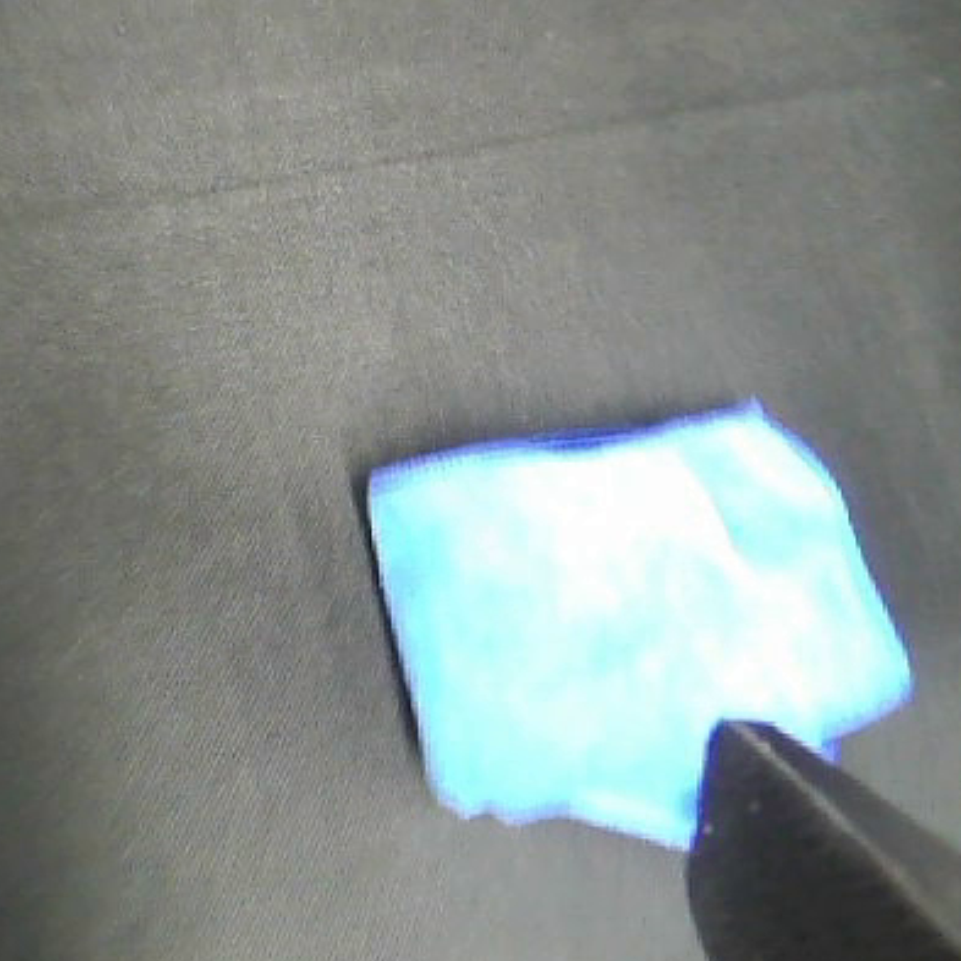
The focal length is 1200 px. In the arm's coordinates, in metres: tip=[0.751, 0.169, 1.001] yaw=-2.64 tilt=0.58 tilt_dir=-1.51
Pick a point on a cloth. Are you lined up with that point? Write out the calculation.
Cloth: at (607, 595)
Going straight down, the gripper lands at: (73, 721)
Offset right in the image ≈ 0.158 m
Offset up in the image ≈ 0.041 m
Image right, in the arm's axes = (cos(yaw), sin(yaw)) = (cos(-2.64), sin(-2.64)) = (-0.877, -0.481)
Image up, in the arm's axes = (-sin(yaw), cos(yaw)) = (0.481, -0.877)
Move = offset right × image right + offset up × image up = 0.158 × (-0.877, -0.481) + 0.041 × (0.481, -0.877) = (-0.119, -0.112) m
New position = tip + move = (0.751, 0.169) + (-0.119, -0.112) = (0.632, 0.057) m
Distance to move = √((-0.119)² + (-0.112)²) = 0.163 m
Lined up (within 0.02 m)? 0.163 ≥ 0.02, so no
